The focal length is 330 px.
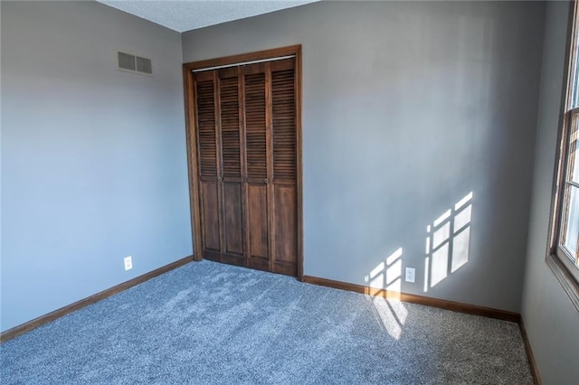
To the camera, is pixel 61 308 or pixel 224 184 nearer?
pixel 61 308

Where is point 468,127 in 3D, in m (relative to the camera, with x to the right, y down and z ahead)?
(1.30, -0.47, 2.44)

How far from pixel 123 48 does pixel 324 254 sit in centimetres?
264

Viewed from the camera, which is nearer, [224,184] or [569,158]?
[569,158]

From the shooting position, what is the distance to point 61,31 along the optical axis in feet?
8.42

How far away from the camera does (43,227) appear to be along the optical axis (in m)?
2.51

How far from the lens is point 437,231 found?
104 inches

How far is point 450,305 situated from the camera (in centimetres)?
263

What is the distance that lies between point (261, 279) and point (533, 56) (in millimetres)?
2811

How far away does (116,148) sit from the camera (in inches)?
118

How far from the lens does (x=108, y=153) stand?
2.92m

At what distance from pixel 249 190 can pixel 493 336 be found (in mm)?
2403

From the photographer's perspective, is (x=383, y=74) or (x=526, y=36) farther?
(x=383, y=74)

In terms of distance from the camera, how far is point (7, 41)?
227cm

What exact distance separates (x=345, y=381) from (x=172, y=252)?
242 centimetres

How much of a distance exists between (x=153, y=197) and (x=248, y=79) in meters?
1.53

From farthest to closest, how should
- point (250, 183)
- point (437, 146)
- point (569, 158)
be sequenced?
1. point (250, 183)
2. point (437, 146)
3. point (569, 158)

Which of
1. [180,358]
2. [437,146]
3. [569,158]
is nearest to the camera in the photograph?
[569,158]

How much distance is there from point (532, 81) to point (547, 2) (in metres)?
0.48

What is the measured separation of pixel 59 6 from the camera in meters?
2.53

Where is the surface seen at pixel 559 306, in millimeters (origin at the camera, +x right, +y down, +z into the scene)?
(1231, 522, 1521)

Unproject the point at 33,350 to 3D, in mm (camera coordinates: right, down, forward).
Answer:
(-1710, 1053, 2225)

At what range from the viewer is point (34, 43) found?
2.41m
